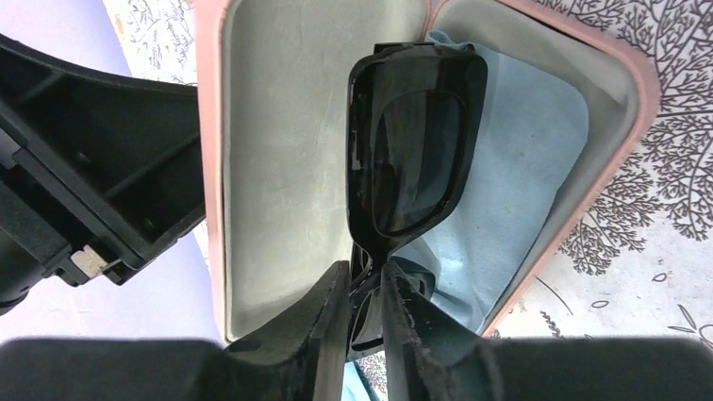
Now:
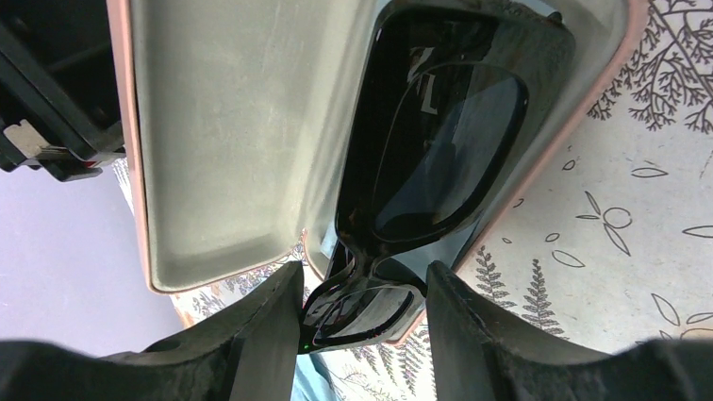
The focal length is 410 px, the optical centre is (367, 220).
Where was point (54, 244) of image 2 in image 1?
[134, 282]
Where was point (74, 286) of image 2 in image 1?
[150, 321]
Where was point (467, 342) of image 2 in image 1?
on the gripper
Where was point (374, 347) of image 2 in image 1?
out of view
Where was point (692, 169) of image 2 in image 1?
out of view
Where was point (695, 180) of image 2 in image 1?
out of view
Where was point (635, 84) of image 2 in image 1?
out of view
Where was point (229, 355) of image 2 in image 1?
on the gripper
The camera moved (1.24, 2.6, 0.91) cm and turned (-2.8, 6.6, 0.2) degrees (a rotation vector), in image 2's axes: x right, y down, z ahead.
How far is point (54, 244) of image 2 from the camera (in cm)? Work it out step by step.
Match in image 1: (134, 282)
Lens distortion: small
With the camera's turn undone = (134, 282) rotated by (2.8, -6.6, -0.2) degrees = (69, 267)
Parallax in y = 267 - 244 = 23 px
Pixels from centre = 267 - 220 = 47 px
Depth = (focal length * move down - pixels from centre * move ahead) / parallax = (410 * 2.6 - 47 * 0.91) / 23 = (1066 - 42.77) / 23 = 1023.23 / 23 = 44.5 cm
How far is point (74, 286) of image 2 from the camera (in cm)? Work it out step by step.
Match in image 1: (150, 321)
Lens distortion: small
With the camera's turn undone = (150, 321) rotated by (2.8, -6.6, -0.2) degrees = (89, 307)
Parallax in y = 307 - 286 = 21 px
Pixels from centre = 307 - 220 = 87 px
Depth = (focal length * move down - pixels from centre * move ahead) / parallax = (410 * 2.6 - 87 * 0.91) / 21 = (1066 - 79.17) / 21 = 986.83 / 21 = 47.0 cm
